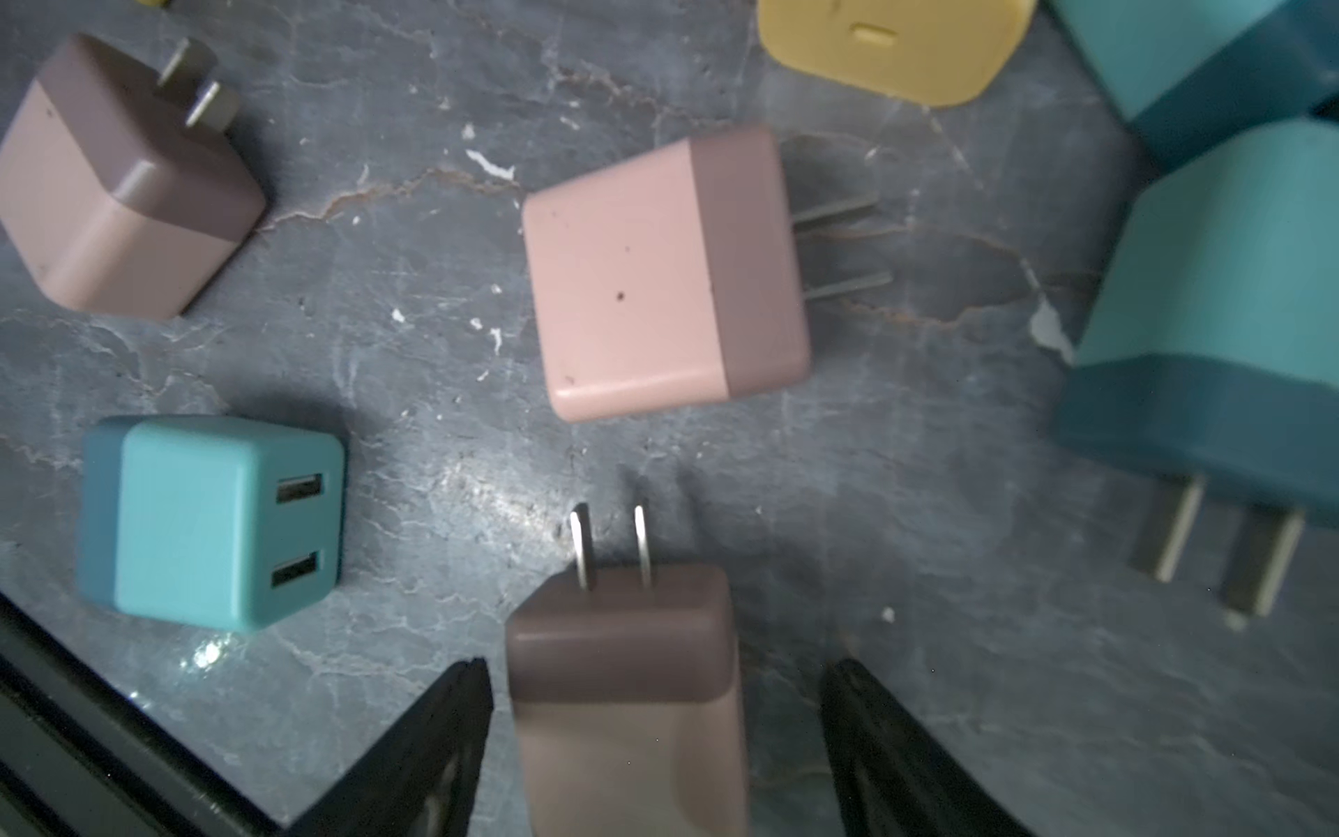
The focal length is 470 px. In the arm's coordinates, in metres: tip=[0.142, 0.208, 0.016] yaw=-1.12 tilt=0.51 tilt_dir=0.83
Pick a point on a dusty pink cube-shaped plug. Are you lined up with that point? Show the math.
Dusty pink cube-shaped plug: pixel (627, 695)
Where the gripper would land: (658, 684)
Offset right in the picture ≈ -0.002 m
Offset up in the picture ≈ 0.005 m (measured in the arm's xy plane; from this camera angle, the point appears below the landing spot)
Picture right, in the arm's axes = (cos(yaw), sin(yaw)) = (cos(-1.12), sin(-1.12)) = (0.436, -0.900)
Picture up, in the arm's axes = (-sin(yaw), cos(yaw)) = (0.900, 0.436)
Move = offset right × picture right + offset up × picture up = -0.002 × (0.436, -0.900) + 0.005 × (0.900, 0.436) = (0.004, 0.004) m
Target = tip + move = (0.142, 0.208) + (0.004, 0.004) = (0.146, 0.212) m
Distance to move = √(0.004² + 0.004²) = 0.006 m
Lined up (within 0.02 m)? 0.006 < 0.02, so yes
